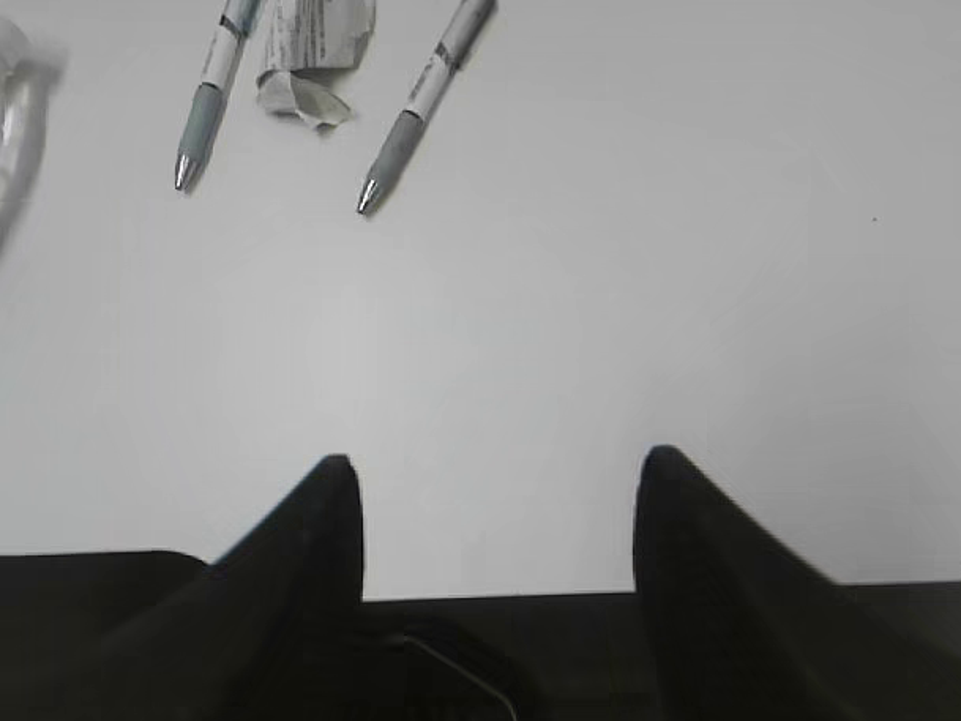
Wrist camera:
Operator: In the wrist camera image, what side-to-side and up-down translation aligns the tool tip with the waste paper at 311,48? Tell me briefly.
Robot: Slide 0.084 m to the left and 0.051 m up.
Operator: How far in front of the tool tip does the waste paper at 311,48 sit along the gripper's axis, ignoring sideways offset? Tell me briefly.
Robot: About 0.297 m.
